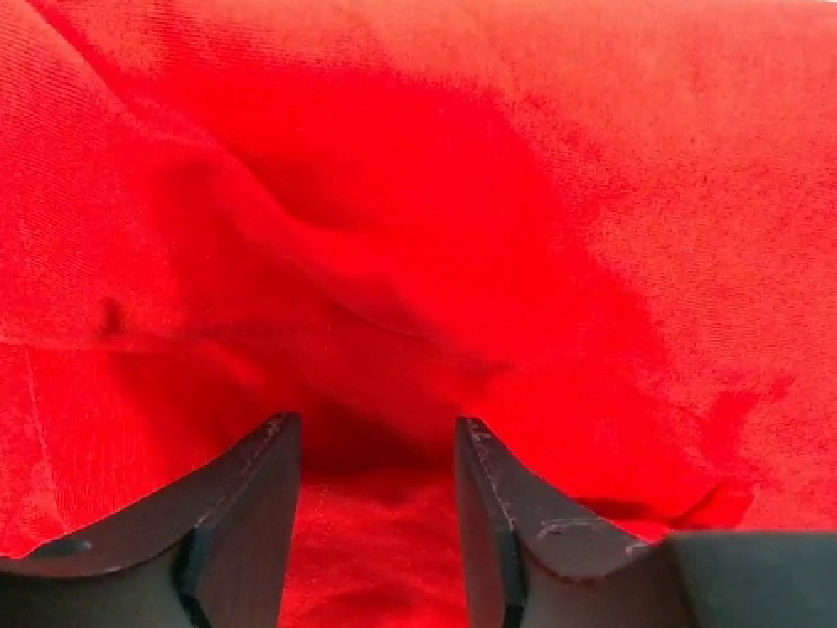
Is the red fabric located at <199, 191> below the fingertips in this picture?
No.
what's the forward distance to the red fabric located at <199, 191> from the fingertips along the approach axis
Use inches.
Close to 0.3 inches.
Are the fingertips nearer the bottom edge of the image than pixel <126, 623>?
No.
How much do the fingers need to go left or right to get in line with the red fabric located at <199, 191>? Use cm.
Probably 2.7 centimeters to the left.
